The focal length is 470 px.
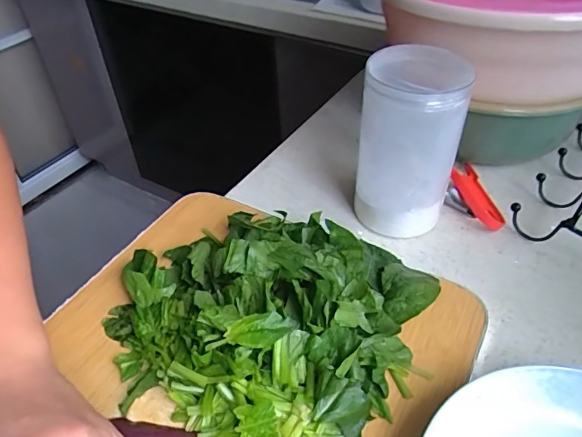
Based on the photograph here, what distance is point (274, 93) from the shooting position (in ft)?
3.86

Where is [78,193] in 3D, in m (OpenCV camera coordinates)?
(-0.774, -0.090, 1.714)

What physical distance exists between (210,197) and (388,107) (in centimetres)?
20.0

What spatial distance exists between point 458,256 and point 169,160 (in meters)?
1.29

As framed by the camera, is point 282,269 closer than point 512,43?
Yes

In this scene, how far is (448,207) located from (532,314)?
131 millimetres

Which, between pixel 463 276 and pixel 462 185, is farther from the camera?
pixel 462 185

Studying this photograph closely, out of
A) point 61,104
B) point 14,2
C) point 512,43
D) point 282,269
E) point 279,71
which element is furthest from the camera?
point 61,104

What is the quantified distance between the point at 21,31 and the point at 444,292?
1.58 metres

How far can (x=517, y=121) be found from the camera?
0.46 m

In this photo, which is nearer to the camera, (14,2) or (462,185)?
(462,185)

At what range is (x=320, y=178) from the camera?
50.7 centimetres

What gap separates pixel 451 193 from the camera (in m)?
0.47

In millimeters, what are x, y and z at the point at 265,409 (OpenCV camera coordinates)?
(-16, 114, 282)

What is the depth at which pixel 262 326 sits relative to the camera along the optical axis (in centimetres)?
30.0

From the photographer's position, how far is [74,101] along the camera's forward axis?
5.226 ft

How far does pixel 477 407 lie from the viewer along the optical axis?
289 millimetres

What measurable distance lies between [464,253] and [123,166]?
1551mm

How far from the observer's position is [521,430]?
11.33 inches

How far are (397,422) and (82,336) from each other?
0.784 ft

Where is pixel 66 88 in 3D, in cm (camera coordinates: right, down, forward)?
(-75.0, -43.5, 157.1)

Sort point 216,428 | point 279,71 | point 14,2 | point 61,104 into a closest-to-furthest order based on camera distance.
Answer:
point 216,428 → point 279,71 → point 14,2 → point 61,104

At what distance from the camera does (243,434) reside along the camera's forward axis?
28.6cm
